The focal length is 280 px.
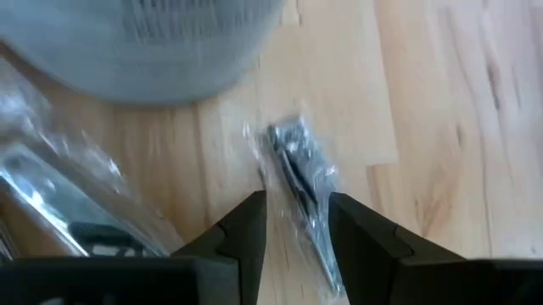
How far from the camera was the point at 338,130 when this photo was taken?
0.432 feet

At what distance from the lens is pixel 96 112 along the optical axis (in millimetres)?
100

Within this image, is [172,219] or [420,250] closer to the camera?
[420,250]

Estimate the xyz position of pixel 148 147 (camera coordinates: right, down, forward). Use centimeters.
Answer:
(-4.7, -0.2, 10.5)

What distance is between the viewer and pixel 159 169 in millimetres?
106

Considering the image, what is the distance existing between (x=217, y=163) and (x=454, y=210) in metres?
0.129

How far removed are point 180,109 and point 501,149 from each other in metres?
0.183

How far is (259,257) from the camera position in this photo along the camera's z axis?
0.084 m

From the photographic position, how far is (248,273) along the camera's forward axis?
0.225 feet

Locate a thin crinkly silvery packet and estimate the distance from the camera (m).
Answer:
(299, 173), 0.122 m

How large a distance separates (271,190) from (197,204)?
0.031 metres

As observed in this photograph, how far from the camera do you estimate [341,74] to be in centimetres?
13.6

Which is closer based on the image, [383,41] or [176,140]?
[176,140]

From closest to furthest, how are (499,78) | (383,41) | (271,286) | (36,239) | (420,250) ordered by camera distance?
(420,250)
(36,239)
(271,286)
(383,41)
(499,78)

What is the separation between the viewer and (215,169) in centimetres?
11.2

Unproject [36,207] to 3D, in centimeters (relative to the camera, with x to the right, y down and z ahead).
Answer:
(-7.8, 1.8, 9.0)

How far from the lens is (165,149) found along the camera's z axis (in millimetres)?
107

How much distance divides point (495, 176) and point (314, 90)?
12.4cm
